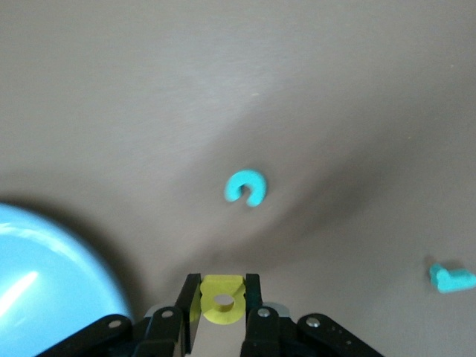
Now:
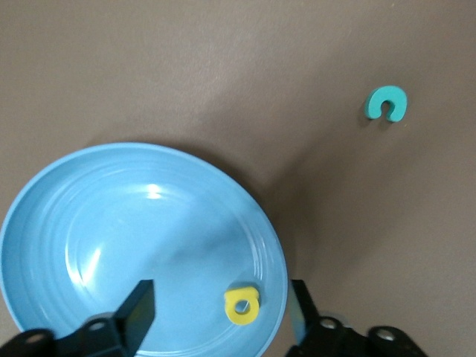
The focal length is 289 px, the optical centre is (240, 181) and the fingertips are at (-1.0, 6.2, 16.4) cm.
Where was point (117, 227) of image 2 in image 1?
out of view
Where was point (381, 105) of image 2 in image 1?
[240, 188]
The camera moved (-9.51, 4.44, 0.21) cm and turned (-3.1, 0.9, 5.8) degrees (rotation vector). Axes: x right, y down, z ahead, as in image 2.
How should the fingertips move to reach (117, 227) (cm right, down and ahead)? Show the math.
In image 1: out of view, so can't triangulate
Depth by eye: about 20.9 cm
Right of the camera = (x - centre x) * depth / focal length = (117 - 240) * 20.9 / 289 = -8.9 cm
Down from the camera = (y - centre y) * depth / focal length = (227 - 181) * 20.9 / 289 = 3.3 cm
Offset = (right, down, depth) - fingertips = (-8.9, 3.3, 20.9) - (-1.0, 6.2, 16.4) = (-7.9, -2.9, 4.5) cm
Is that point where the fingertips would close? no
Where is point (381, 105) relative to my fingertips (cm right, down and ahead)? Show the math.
In image 1: (240, 188)
Lens distortion: small
Corrected for the turn = (240, 188) rotated by (3.1, -0.9, -5.8) degrees = (235, 173)
Shift in x = 235 - 381 = -146 px
Pixels from centre = 235 - 240 = -5 px
Depth = (focal length * move right - pixels from centre * move ahead) / shift = (289 * (-9.51) - (-5) * 0.21) / (-146) = (-2748.39 - (-1.05)) / (-146) = -2747.34 / (-146) = 18.8 cm
Right of the camera = (x - centre x) * depth / focal length = (381 - 240) * 18.8 / 289 = 9.2 cm
Down from the camera = (y - centre y) * depth / focal length = (105 - 181) * 18.8 / 289 = -4.9 cm
Offset = (right, down, depth) - fingertips = (9.2, -4.9, 18.8) - (-1.0, 6.2, 16.4) = (10.2, -11.1, 2.4) cm
Is that point where the fingertips would close? no
